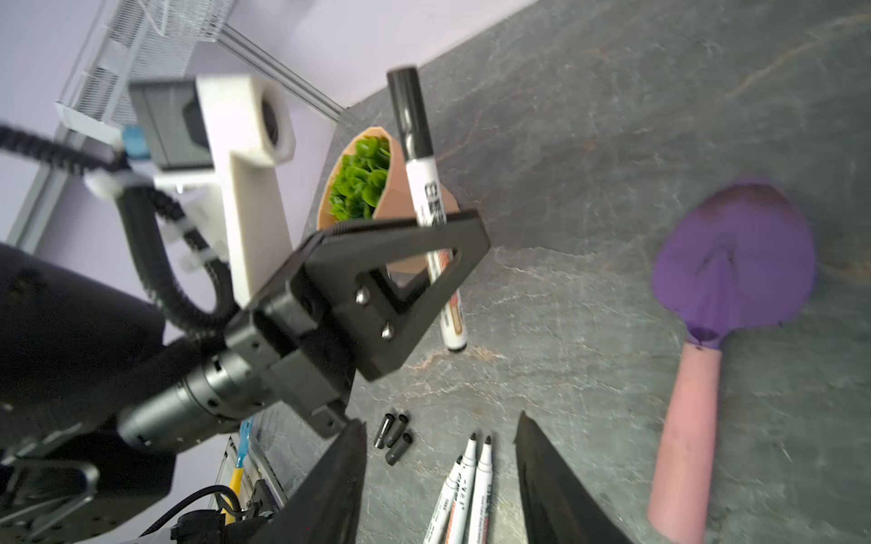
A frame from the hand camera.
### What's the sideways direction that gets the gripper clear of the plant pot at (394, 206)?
right

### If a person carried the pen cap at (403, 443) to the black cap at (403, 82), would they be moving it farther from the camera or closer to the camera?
closer

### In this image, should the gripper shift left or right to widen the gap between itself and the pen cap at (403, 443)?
right

